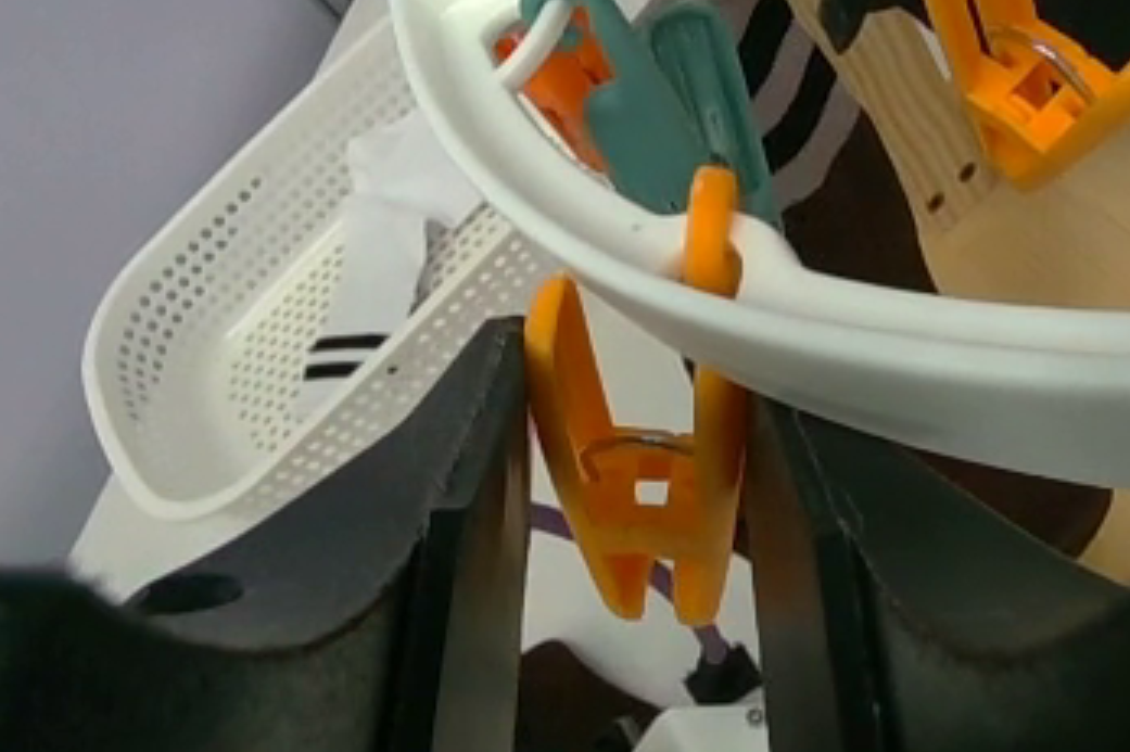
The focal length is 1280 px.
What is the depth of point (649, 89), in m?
0.163
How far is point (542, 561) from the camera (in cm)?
65.0
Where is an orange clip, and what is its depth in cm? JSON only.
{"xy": [1043, 96], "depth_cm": 17.0}
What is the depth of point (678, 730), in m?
0.396
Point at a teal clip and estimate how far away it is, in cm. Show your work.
Location: (675, 112)
Endpoints: (590, 133), (733, 56)
Apparent size = √((733 − 590)² + (133 − 56)²) = 162 px
Actual size ≈ 2.1 cm
Distance = focal length × actual size ÷ apparent size = 1280 × 2.1 ÷ 162 = 16.6 cm
